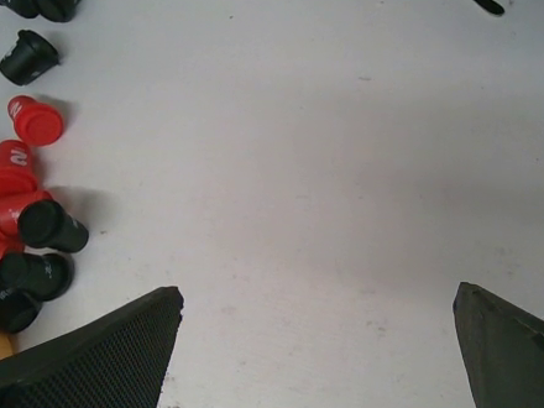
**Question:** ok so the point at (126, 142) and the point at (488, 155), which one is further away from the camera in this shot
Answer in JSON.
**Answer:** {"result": "point at (126, 142)"}

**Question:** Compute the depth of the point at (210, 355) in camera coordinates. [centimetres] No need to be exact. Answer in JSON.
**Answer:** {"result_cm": 32}

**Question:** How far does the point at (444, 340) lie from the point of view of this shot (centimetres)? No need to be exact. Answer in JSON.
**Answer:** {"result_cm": 29}

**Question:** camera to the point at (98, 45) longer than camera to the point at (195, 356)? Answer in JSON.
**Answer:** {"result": true}

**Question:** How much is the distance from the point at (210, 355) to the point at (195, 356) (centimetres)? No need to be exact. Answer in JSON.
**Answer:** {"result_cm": 1}

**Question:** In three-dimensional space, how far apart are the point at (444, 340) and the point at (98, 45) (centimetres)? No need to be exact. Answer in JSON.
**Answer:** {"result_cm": 39}

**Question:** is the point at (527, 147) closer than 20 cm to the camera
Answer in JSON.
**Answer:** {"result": false}

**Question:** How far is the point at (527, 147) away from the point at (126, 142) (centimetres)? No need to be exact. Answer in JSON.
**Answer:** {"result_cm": 31}

